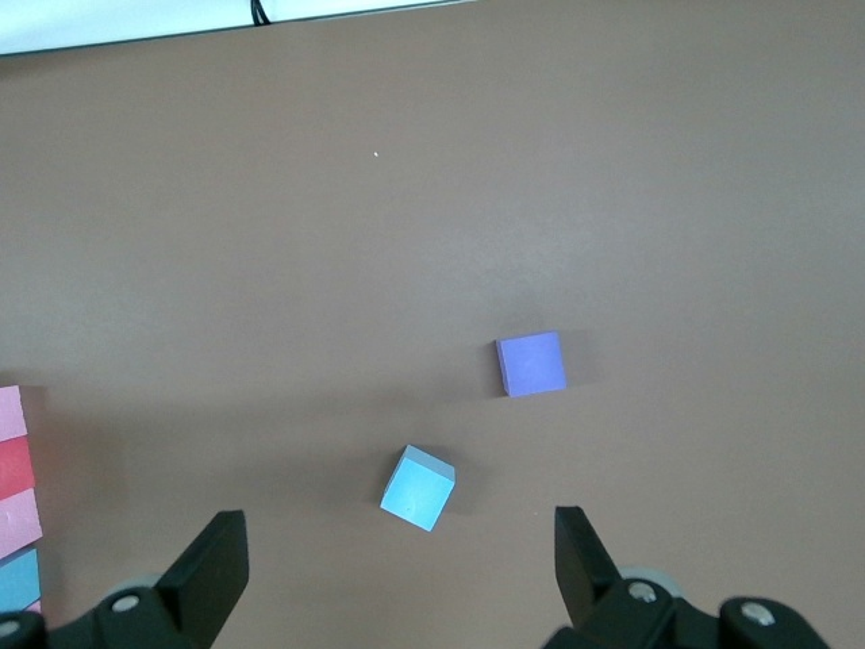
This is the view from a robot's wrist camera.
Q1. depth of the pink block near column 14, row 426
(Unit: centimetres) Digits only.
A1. 59.4

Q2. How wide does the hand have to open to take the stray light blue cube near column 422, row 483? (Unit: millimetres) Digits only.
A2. 62

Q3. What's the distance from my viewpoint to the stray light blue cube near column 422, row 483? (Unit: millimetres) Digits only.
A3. 545

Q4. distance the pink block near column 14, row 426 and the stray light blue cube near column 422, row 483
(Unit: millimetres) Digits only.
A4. 474

